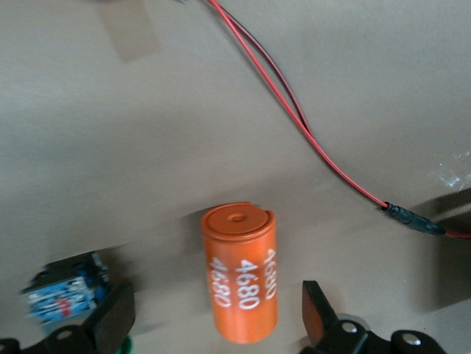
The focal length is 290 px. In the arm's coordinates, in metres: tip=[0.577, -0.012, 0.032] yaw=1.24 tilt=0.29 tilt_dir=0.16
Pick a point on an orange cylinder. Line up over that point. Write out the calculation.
Orange cylinder: pixel (243, 277)
Where the gripper would land: (219, 283)
Offset right in the picture ≈ 0.014 m
Offset up in the picture ≈ 0.006 m
Picture right, in the arm's axes = (cos(yaw), sin(yaw)) = (cos(1.24), sin(1.24)) = (0.325, 0.946)
Picture up, in the arm's axes = (-sin(yaw), cos(yaw)) = (-0.946, 0.325)
Move = offset right * picture right + offset up * picture up = 0.014 * (0.325, 0.946) + 0.006 * (-0.946, 0.325) = (-0.001, 0.015) m
New position = tip + move = (0.577, -0.012) + (-0.001, 0.015) = (0.576, 0.003) m
Distance to move = sqrt((-0.001)^2 + 0.015^2) = 0.015 m
Lined up before moving (within 0.02 m)? 0.015 < 0.02, so yes
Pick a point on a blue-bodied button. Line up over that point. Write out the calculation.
Blue-bodied button: pixel (63, 296)
Where the gripper would land: (219, 283)
Offset right in the picture ≈ -0.092 m
Offset up in the picture ≈ -0.005 m
Picture right, in the arm's axes = (cos(yaw), sin(yaw)) = (cos(1.24), sin(1.24)) = (0.325, 0.946)
Picture up, in the arm's axes = (-sin(yaw), cos(yaw)) = (-0.946, 0.325)
Move = offset right * picture right + offset up * picture up = -0.092 * (0.325, 0.946) + (-0.005) * (-0.946, 0.325) = (-0.025, -0.089) m
New position = tip + move = (0.577, -0.012) + (-0.025, -0.089) = (0.552, -0.101) m
Distance to move = sqrt((-0.025)^2 + (-0.089)^2) = 0.092 m
Lined up before moving (within 0.02 m)? 0.092 >= 0.02, so no
